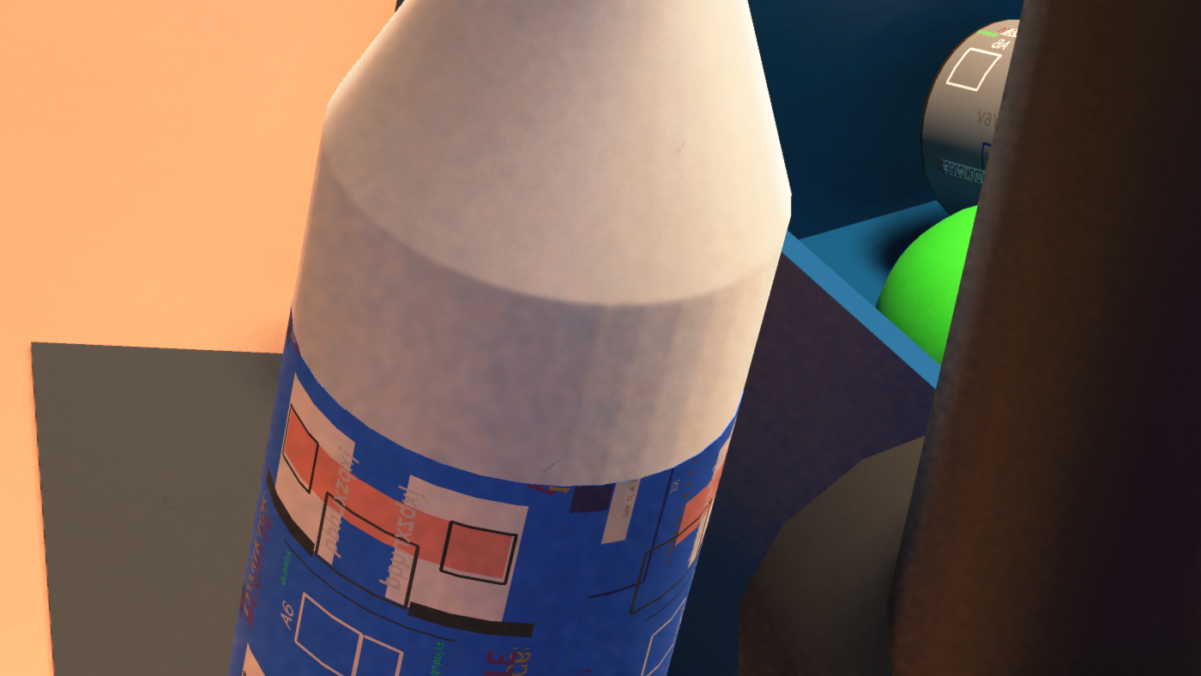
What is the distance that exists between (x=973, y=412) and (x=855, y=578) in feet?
0.176

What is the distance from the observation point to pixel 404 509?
55.2 centimetres

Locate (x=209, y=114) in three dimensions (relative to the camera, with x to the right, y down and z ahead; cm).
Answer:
(-10.0, -5.7, 88.5)

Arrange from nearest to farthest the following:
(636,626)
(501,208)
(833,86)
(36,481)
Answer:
1. (501,208)
2. (636,626)
3. (36,481)
4. (833,86)

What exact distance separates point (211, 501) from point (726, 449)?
216mm

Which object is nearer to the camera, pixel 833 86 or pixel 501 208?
pixel 501 208

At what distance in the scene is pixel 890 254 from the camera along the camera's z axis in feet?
2.905

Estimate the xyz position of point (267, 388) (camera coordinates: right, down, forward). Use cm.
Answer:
(-7.6, 1.2, 79.7)

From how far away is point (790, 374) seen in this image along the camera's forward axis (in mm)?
672

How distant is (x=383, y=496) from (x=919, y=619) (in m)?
0.115

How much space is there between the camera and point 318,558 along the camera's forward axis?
1.866 feet

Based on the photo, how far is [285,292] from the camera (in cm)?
83.1

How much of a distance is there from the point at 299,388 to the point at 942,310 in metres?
0.251

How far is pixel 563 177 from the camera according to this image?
51.9cm

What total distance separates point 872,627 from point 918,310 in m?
0.303

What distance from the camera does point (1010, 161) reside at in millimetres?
427

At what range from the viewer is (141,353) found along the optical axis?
2.619 ft

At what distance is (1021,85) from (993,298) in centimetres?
2.9

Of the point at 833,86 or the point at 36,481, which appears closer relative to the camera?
the point at 36,481

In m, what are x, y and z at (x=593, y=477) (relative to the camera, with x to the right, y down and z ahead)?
(-0.001, 0.022, 0.546)

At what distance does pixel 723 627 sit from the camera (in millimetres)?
709

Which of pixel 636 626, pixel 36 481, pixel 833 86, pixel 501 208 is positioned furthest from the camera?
pixel 833 86
